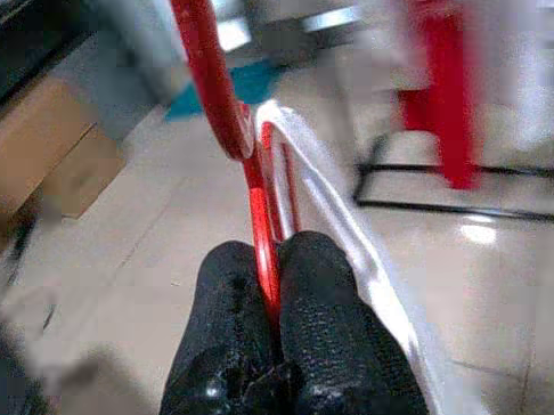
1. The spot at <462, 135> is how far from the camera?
0.909 m
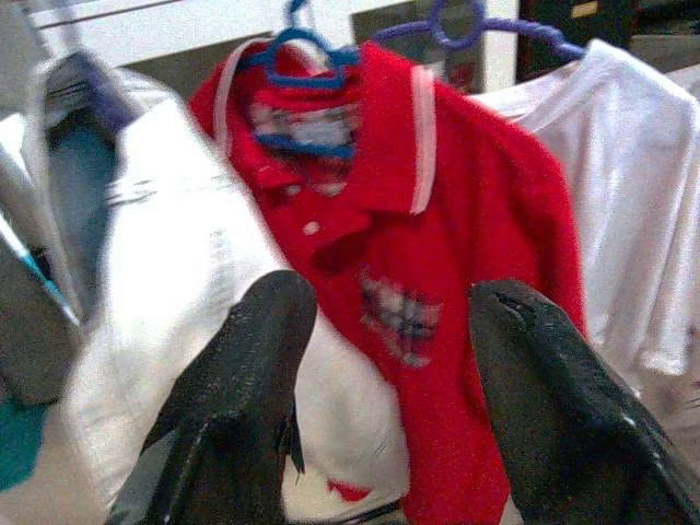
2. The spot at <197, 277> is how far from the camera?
0.208 m
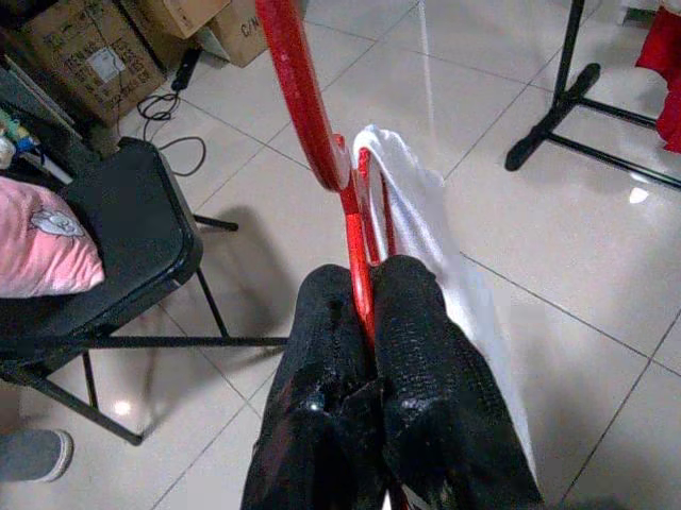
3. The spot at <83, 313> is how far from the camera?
0.705 m
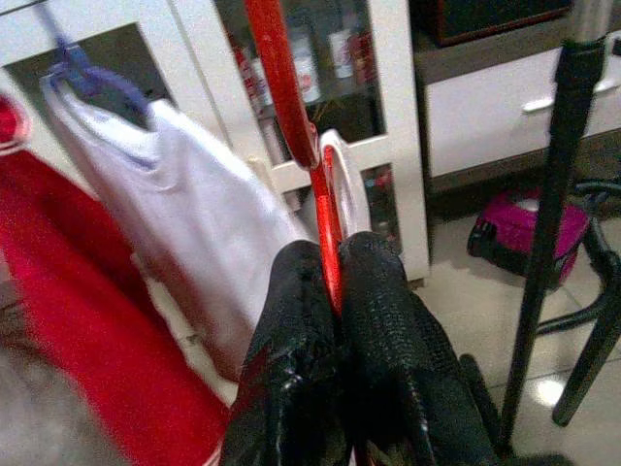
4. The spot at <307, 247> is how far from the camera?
0.088 m
